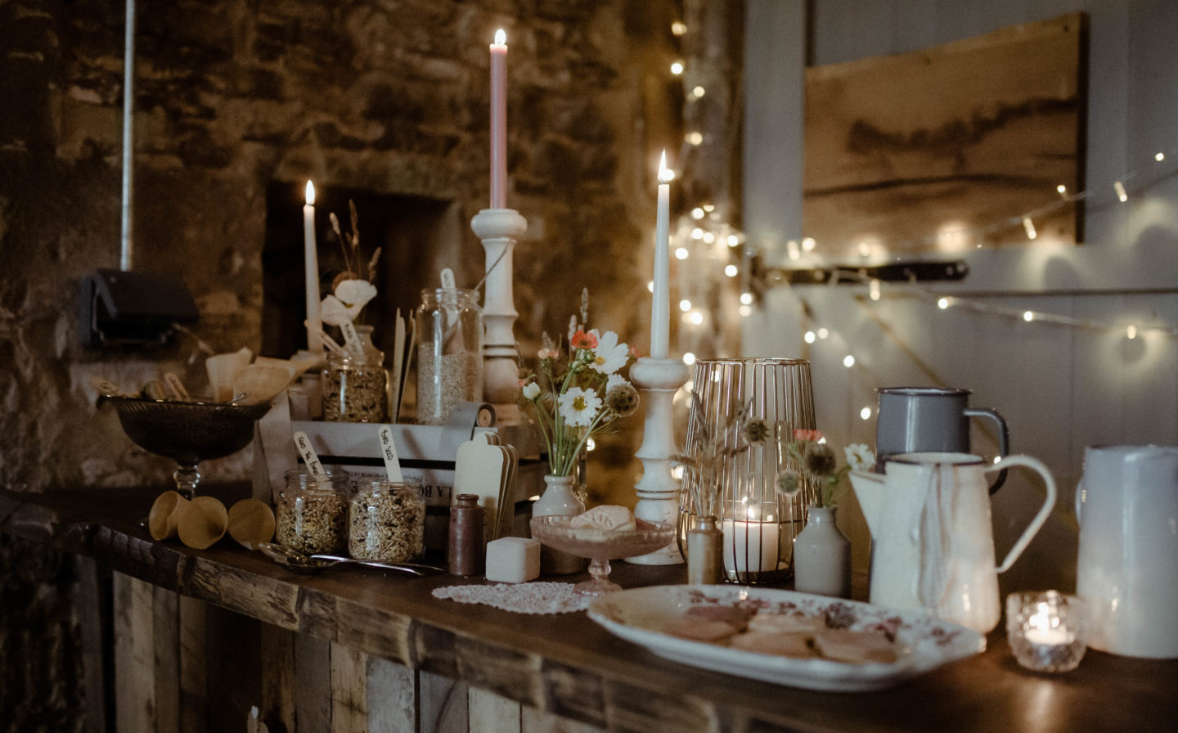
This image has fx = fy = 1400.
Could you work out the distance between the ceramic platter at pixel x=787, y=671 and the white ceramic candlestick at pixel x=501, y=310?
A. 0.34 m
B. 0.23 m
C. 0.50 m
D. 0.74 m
D.
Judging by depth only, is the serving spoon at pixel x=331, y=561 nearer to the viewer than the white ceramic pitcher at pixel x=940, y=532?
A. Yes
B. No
B.
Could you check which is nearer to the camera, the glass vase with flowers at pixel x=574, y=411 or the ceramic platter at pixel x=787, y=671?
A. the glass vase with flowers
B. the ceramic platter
B.
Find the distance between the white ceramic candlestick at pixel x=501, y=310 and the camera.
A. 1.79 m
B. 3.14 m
A.
